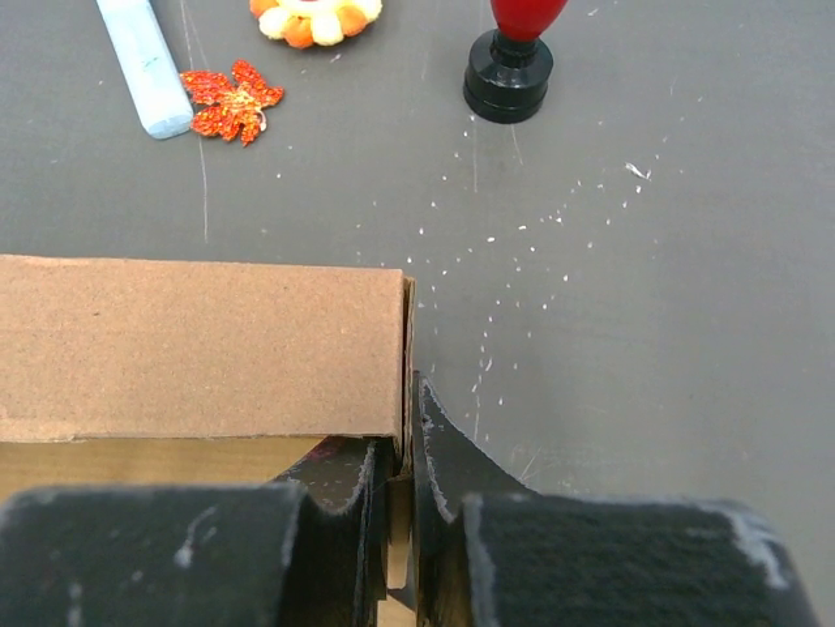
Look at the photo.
> Sideways adjustment for the light blue marker?
(A) left: 4.5 inches (B) right: 4.5 inches
A
> Lateral offset, tool tip to the sunflower toy?
(A) right: 2.0 inches (B) left: 2.0 inches
B
> Can you tell me the distance from the gripper's fingers to the box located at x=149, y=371?
(A) 1.8 inches (B) 2.7 inches
B
